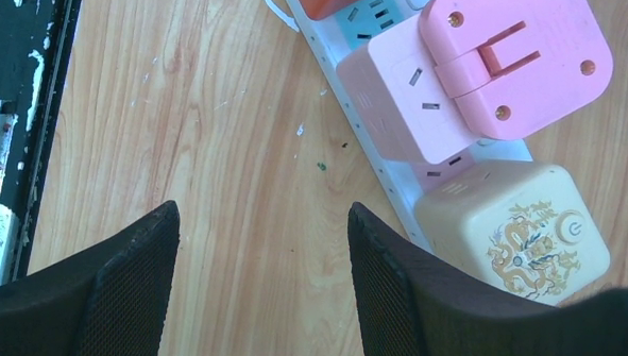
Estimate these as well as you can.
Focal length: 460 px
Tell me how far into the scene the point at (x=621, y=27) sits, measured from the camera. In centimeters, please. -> about 30.2cm
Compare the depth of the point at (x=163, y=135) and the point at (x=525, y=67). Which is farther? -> the point at (x=163, y=135)
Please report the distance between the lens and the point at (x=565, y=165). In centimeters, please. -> about 30.4cm
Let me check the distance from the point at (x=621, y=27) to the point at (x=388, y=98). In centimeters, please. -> about 21.0cm
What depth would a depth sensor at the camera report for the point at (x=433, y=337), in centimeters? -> about 6.8cm
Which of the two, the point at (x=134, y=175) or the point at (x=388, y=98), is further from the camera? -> the point at (x=134, y=175)
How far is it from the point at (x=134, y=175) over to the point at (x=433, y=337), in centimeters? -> about 22.6cm
